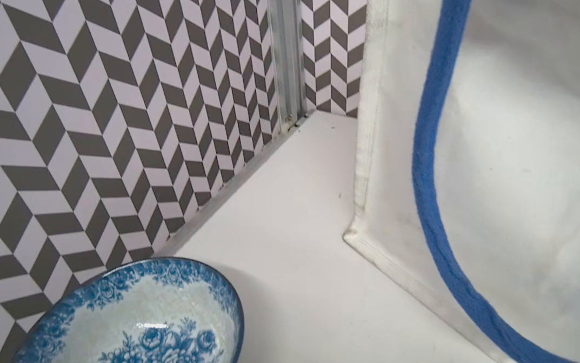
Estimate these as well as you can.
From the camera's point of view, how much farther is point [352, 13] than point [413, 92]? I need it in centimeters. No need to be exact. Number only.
27
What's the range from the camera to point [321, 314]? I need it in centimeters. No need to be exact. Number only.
28
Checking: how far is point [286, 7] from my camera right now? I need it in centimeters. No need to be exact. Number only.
50
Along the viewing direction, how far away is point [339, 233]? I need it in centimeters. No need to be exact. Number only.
36
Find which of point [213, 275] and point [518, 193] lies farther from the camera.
point [213, 275]
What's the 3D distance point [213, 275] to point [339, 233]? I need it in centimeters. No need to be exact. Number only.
14
